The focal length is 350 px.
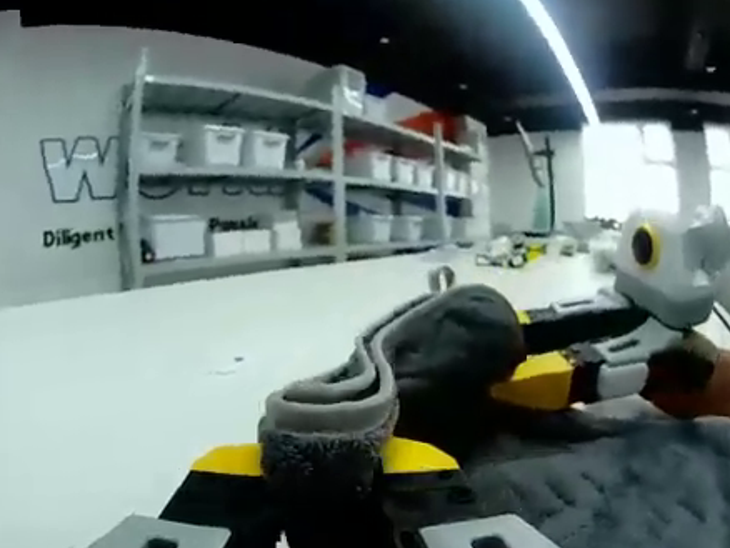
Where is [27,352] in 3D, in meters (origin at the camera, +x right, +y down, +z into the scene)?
(-0.443, 0.104, 0.299)

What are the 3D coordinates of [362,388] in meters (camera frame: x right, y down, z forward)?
(0.000, 0.030, 0.089)

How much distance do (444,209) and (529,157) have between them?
173.5 cm

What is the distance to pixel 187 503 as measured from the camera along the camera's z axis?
0.060m

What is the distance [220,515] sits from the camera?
0.059m

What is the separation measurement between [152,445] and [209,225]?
8.785 ft

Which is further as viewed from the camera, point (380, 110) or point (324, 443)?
point (380, 110)

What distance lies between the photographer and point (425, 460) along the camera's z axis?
8.6 centimetres

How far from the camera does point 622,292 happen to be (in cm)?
20.2

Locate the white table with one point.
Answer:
[14,417]

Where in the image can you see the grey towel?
(647,508)

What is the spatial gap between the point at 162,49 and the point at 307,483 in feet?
10.241

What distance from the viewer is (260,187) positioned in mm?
2891

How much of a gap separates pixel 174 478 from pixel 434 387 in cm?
15.6

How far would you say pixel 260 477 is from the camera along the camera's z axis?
3.00 inches

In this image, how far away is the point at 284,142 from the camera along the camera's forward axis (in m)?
2.297

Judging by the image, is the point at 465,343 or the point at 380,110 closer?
the point at 465,343

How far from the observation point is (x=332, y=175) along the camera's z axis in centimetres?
260.5

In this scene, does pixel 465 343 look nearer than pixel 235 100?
Yes
